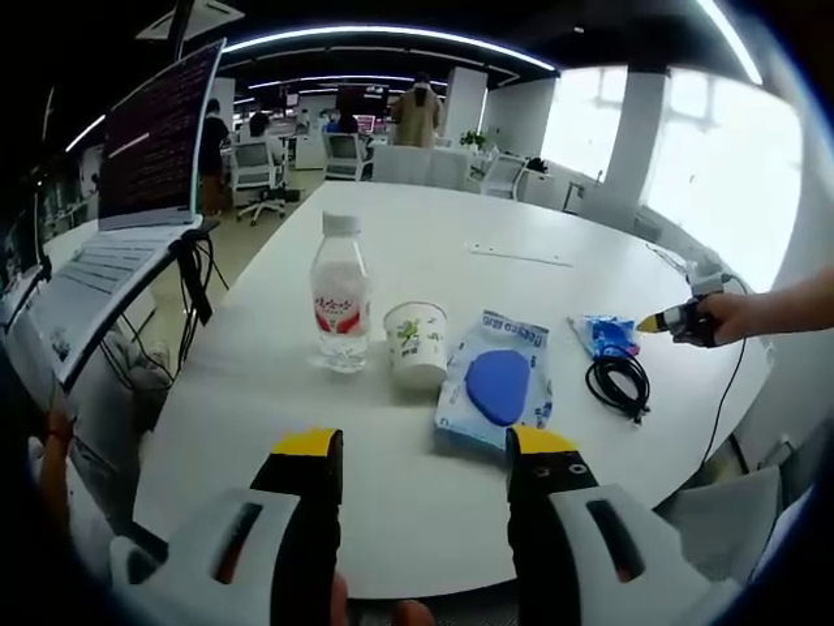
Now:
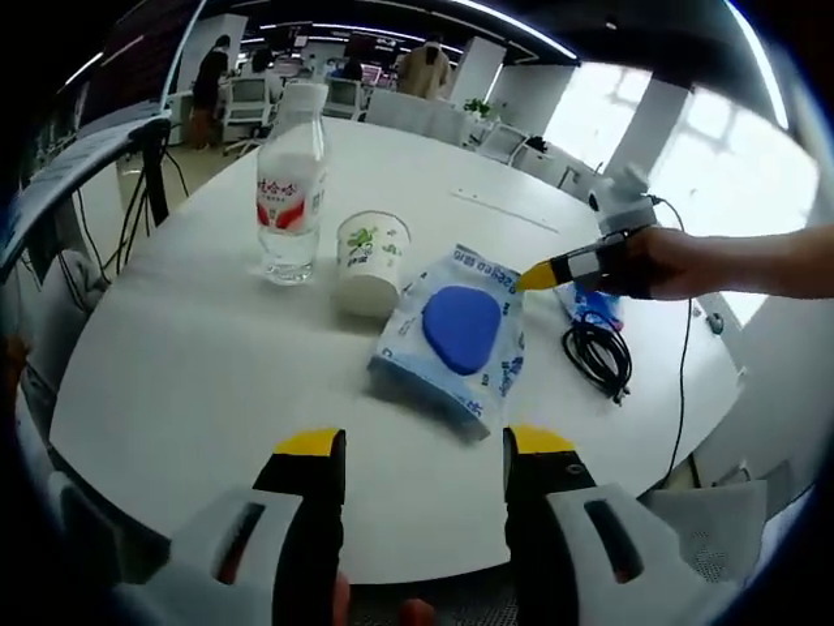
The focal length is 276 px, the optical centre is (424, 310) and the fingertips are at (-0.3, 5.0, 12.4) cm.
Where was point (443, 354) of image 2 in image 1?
[487, 412]
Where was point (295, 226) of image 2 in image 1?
[353, 330]
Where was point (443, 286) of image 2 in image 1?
[479, 352]
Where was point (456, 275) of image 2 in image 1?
[488, 340]
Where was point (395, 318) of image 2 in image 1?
[445, 390]
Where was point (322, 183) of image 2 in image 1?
[371, 293]
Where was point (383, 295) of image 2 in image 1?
[435, 376]
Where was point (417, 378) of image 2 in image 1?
[470, 438]
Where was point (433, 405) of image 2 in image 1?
[486, 457]
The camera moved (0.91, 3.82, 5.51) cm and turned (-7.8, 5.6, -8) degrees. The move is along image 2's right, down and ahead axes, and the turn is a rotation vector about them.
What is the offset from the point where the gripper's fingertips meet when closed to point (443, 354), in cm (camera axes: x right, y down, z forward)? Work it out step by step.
Same point in image 1: (487, 412)
Lens distortion: too large to triangulate
Depth ≈ 22.4 cm
Right of the camera = (x - centre x) · depth / focal length = (443 - 424) · 22.4 / 276 = 1.5 cm
Down from the camera = (y - centre y) · depth / focal length = (354 - 310) · 22.4 / 276 = 3.6 cm
Offset = (right, down, depth) - fingertips = (1.5, 3.6, 22.4) - (-0.3, 5.0, 12.4) = (1.8, -1.4, 10.0) cm
Between the fingers? no
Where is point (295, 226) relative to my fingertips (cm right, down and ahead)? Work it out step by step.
Same point in image 1: (353, 330)
Lens distortion: too large to triangulate
Depth ≈ 18.7 cm
Right of the camera ≈ -9.9 cm
Down from the camera ≈ -6.5 cm
Offset = (right, down, depth) - fingertips = (-9.9, -6.5, 18.7) - (-0.3, 5.0, 12.4) = (-9.6, -11.5, 6.3) cm
Between the fingers? no
